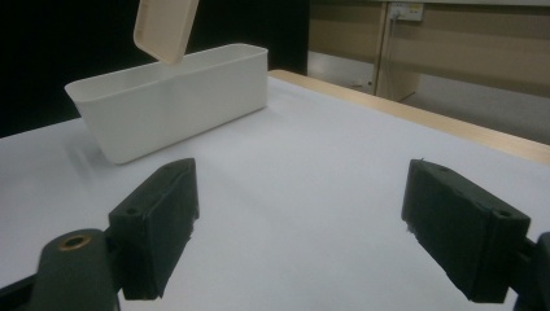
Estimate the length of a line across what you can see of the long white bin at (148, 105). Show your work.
True size ≈ 25.7 cm
Edge pixels: (87, 125), (266, 80)
Apparent size = √((266 - 87)² + (125 - 80)²) = 185 px
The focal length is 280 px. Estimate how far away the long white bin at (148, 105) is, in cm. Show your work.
Distance from the camera = focal length × true size / apparent size = 280 × 25.7 / 185 = 38.9 cm
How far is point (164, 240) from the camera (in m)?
0.073
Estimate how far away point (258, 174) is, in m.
0.335
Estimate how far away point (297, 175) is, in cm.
32.9
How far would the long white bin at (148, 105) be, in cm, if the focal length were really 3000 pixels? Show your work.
Distance from the camera = focal length × true size / apparent size = 3000 × 25.7 / 185 = 416.8 cm
